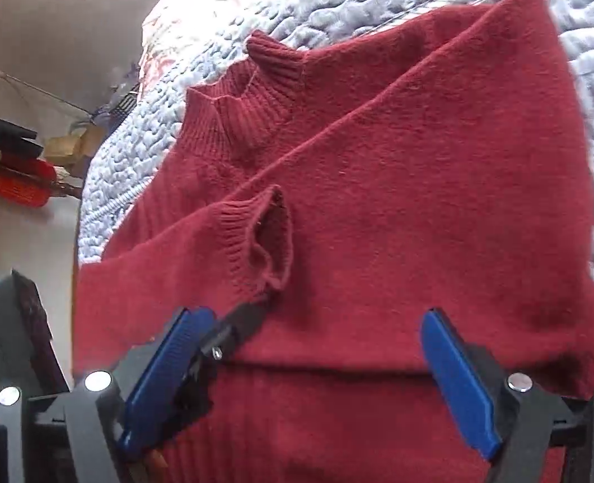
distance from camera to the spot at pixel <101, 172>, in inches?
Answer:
Around 20.0 inches.
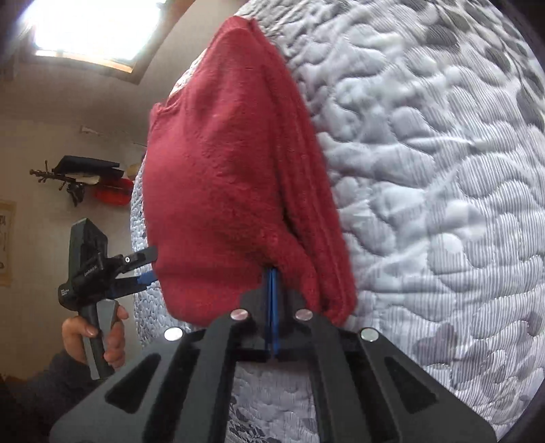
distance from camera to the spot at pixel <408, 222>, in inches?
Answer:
Around 3.4 inches.
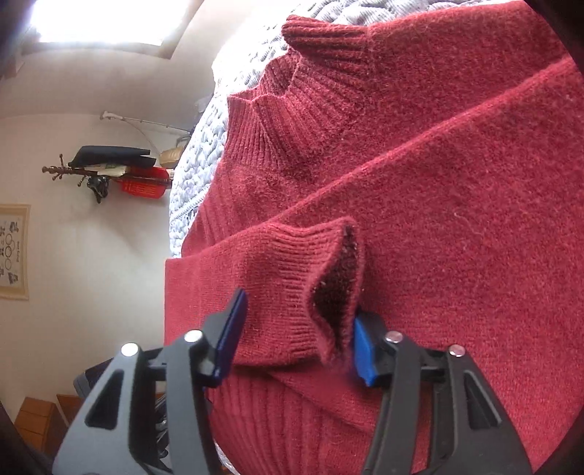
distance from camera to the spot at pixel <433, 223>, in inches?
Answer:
Around 3.1 inches.
